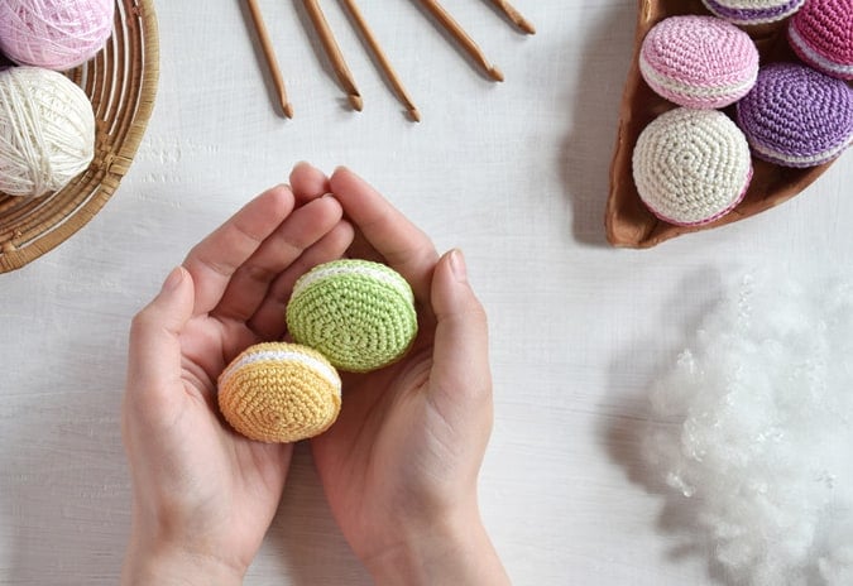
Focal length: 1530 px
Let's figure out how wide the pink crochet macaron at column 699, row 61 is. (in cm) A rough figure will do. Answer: Approx. 5 centimeters
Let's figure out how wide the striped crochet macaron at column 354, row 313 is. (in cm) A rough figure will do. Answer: Approx. 5 centimeters
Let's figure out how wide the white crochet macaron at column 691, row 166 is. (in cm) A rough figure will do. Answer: Approx. 5 centimeters
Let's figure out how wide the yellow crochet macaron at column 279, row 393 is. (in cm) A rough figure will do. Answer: Approx. 4 centimeters
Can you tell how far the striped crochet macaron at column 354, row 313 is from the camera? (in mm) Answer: Approx. 554 millimeters
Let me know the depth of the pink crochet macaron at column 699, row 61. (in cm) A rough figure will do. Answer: Approx. 59 centimeters
